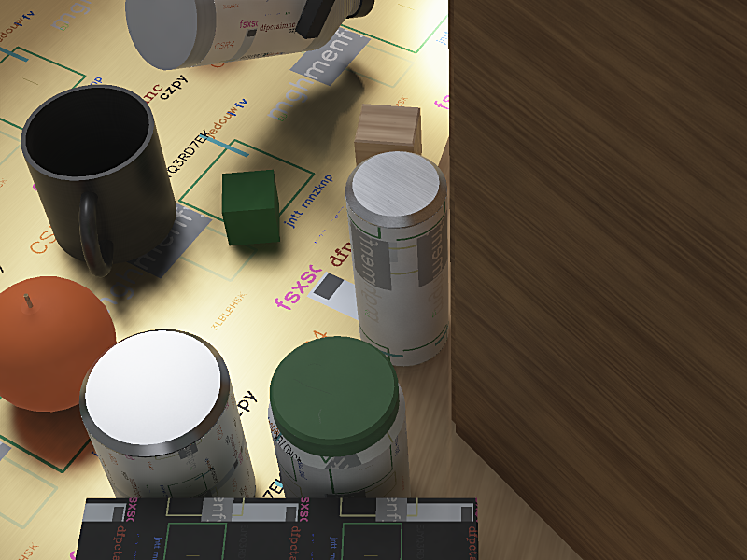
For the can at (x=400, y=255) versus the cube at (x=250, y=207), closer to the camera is the can.
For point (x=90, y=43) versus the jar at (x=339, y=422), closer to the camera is the jar at (x=339, y=422).
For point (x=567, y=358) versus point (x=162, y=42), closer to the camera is point (x=567, y=358).
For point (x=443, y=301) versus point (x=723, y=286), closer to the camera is point (x=723, y=286).
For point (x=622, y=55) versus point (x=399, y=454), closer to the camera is point (x=622, y=55).
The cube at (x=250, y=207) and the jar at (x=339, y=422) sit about 23.2cm from each other.
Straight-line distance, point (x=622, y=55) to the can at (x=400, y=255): 26.9cm.
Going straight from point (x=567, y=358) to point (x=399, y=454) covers 11.2cm.
